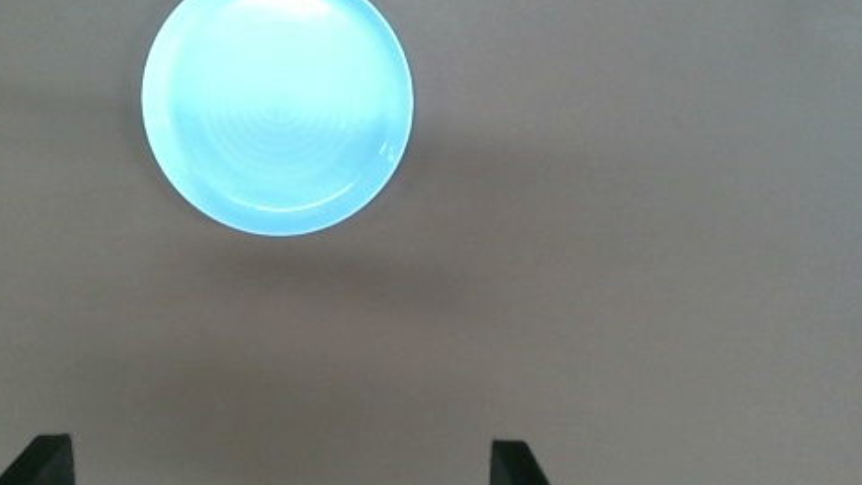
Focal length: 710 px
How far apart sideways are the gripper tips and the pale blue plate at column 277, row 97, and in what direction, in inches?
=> left by 1.1 inches
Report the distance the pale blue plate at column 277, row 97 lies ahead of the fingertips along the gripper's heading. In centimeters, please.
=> 35.0 centimeters
